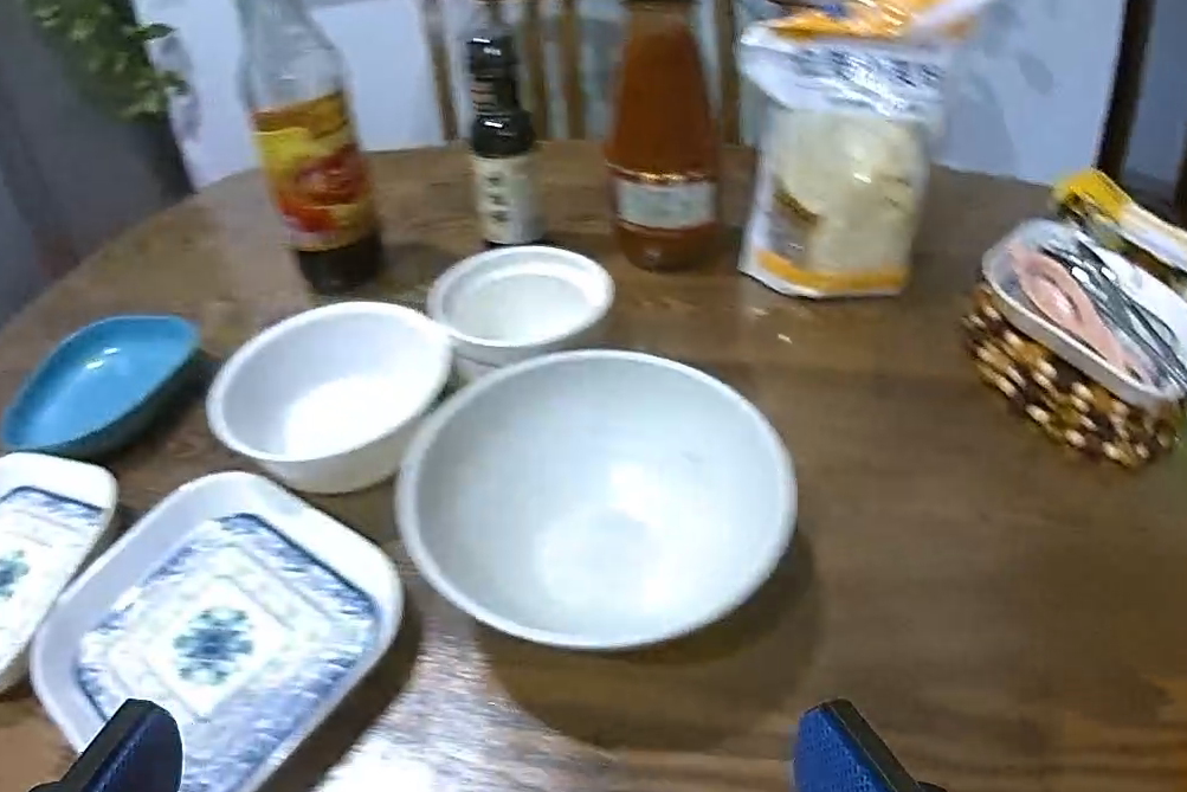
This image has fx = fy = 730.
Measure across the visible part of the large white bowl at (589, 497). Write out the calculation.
Physical size ~ 14.3 cm
Edge pixels: (397, 500), (794, 500)
Size in pixels = 794 - 397 = 397 px
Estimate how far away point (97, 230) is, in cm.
122.5
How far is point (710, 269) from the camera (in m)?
0.45
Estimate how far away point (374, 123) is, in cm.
144.1
